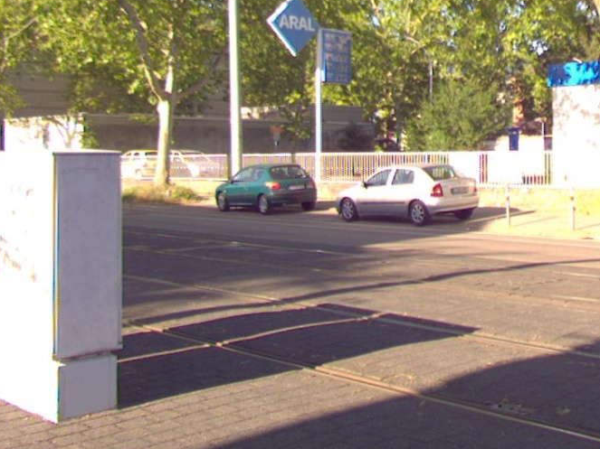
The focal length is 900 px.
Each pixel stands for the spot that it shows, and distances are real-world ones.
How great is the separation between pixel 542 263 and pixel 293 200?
1522 cm

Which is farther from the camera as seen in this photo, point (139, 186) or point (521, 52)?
point (521, 52)

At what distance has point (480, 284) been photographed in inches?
379

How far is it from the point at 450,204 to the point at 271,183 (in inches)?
279

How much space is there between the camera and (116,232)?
206 inches

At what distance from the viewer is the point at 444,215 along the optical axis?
21.0m

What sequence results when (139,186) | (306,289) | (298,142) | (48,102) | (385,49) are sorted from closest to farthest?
(306,289) < (139,186) < (298,142) < (385,49) < (48,102)

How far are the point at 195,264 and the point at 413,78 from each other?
5111 centimetres

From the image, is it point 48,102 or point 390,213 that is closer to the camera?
point 390,213

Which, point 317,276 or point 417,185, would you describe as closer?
point 317,276

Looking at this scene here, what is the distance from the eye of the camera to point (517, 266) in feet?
36.3

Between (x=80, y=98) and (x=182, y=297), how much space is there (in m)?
67.4

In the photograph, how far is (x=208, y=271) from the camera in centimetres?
1158

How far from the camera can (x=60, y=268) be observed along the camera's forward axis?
5090 millimetres

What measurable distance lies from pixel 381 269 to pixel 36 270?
650 centimetres

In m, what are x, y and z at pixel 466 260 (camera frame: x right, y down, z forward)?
(2.22, 0.48, 11.95)

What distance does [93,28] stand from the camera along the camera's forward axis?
127 ft

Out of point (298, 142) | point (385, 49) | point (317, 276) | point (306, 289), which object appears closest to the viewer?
point (306, 289)

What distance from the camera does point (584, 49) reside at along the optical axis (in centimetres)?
5674

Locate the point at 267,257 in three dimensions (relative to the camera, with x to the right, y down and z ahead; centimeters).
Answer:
(-40, 43, 1322)

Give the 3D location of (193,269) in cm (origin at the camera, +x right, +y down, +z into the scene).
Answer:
(-124, 53, 1174)

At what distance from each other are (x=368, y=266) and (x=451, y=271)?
1.33m

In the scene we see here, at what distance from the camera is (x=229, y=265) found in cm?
1245
